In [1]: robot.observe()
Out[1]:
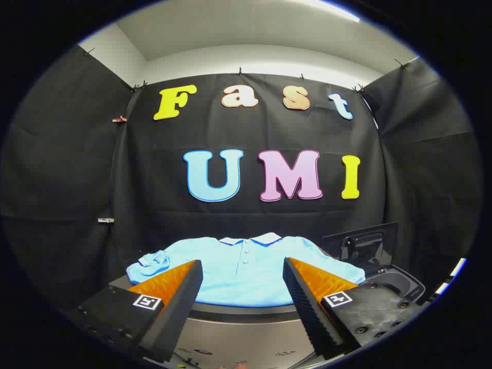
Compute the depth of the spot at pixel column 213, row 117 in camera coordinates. 0.898m.
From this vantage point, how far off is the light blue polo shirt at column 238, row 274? 0.223m.
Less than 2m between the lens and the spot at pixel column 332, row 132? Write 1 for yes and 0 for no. 1
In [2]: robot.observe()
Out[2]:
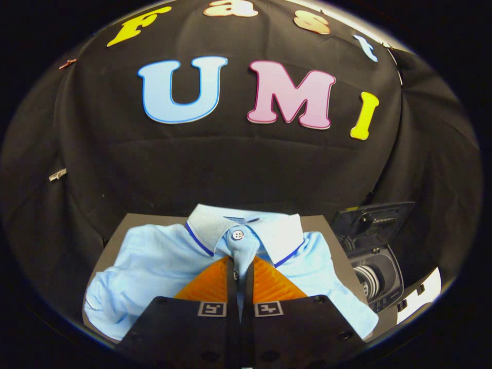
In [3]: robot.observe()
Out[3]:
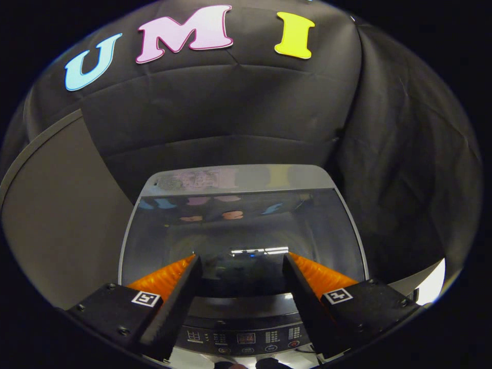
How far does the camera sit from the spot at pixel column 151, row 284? 0.083m.
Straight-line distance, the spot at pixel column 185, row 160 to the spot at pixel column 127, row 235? 0.590m.
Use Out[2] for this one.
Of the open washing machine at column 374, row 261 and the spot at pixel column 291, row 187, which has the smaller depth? The open washing machine at column 374, row 261.
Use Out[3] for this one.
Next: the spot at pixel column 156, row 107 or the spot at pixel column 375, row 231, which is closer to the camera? The spot at pixel column 156, row 107.
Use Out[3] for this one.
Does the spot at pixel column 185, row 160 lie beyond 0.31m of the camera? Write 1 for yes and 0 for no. 1
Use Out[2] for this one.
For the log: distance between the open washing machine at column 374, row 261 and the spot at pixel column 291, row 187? 0.547m.
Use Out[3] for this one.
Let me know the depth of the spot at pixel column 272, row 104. 0.598m.
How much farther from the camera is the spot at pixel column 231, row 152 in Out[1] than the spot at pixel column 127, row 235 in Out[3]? 0.704m.
